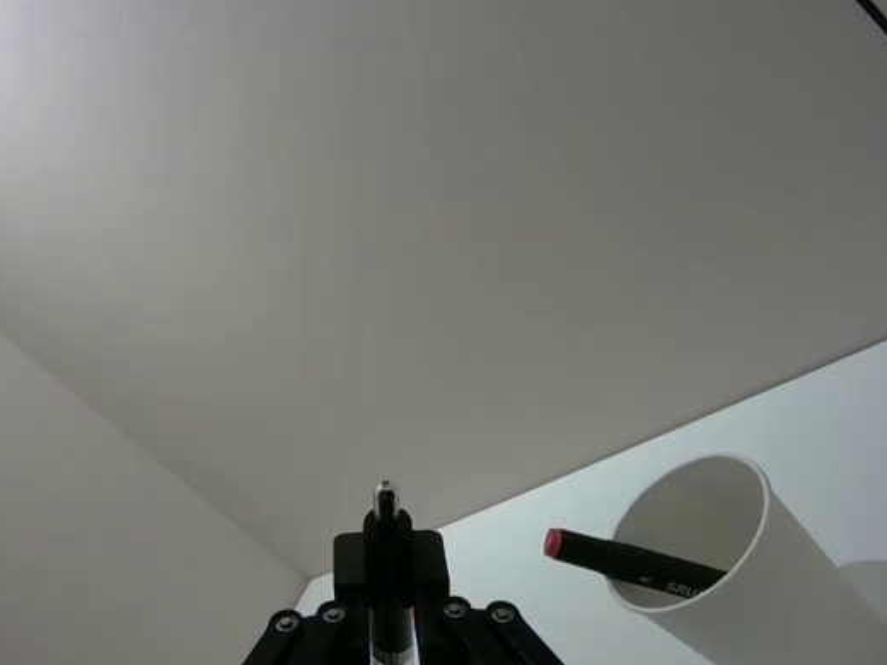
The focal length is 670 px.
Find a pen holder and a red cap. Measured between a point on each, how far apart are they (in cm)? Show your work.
Pen holder: pixel (785, 626), depth ≈ 27.8 cm
Red cap: pixel (555, 543), depth ≈ 32.1 cm
Offset across the image ≈ 8.8 cm
Depth offset = 32.1 - 27.8 = 4.3 cm
Total distance = sqrt(offset across the image^2 + depth offset^2) = sqrt(8.8^2 + 4.3^2) = 9.8 cm
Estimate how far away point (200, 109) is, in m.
0.569
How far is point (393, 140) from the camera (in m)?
0.511
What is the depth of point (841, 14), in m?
0.349
